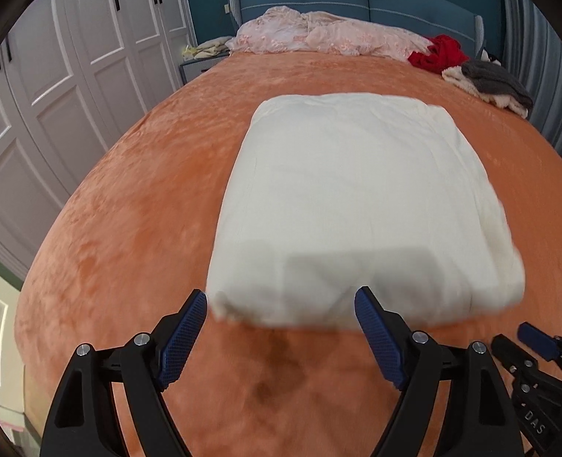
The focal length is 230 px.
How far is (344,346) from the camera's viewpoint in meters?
0.156

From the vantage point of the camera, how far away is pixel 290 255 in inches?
4.98

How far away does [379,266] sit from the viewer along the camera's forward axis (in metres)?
0.118

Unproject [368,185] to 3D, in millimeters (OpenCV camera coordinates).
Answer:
(60, -30, 148)

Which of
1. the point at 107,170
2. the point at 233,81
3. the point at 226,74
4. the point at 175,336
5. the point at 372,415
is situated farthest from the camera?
the point at 226,74

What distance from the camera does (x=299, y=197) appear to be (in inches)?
5.89

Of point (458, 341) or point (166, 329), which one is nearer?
point (166, 329)

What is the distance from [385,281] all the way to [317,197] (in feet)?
0.226

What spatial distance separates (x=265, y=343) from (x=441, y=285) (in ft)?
0.441

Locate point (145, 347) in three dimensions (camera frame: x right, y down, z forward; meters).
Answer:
(-0.050, 0.043, 0.064)

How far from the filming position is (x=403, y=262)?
0.116 meters

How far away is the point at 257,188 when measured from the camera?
162 mm

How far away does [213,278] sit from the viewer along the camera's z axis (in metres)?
0.137

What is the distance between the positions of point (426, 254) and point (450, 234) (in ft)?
0.088

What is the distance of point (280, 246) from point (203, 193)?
181mm

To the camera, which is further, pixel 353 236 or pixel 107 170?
pixel 107 170

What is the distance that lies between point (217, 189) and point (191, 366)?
0.205m

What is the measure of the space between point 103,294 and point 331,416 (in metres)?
0.253

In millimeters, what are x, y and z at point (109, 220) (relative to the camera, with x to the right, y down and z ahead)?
(-246, -13, 257)

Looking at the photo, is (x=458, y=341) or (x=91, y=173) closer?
(x=458, y=341)

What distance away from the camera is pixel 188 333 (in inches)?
3.38

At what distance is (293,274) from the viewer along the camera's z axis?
0.124 metres

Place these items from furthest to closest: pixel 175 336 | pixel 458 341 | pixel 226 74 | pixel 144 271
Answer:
pixel 226 74 > pixel 144 271 > pixel 458 341 > pixel 175 336
